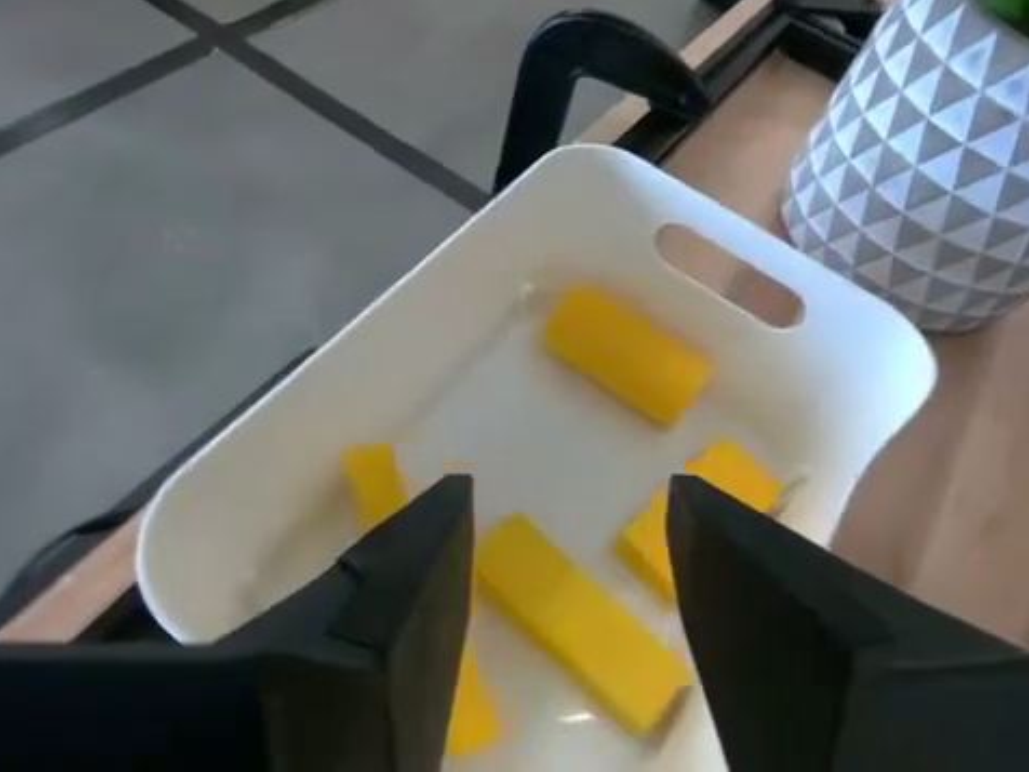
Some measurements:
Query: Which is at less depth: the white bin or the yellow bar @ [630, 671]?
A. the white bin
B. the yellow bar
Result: B
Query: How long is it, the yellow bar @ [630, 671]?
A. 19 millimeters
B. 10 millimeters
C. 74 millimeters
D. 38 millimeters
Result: C
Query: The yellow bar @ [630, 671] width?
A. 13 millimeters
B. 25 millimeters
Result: B
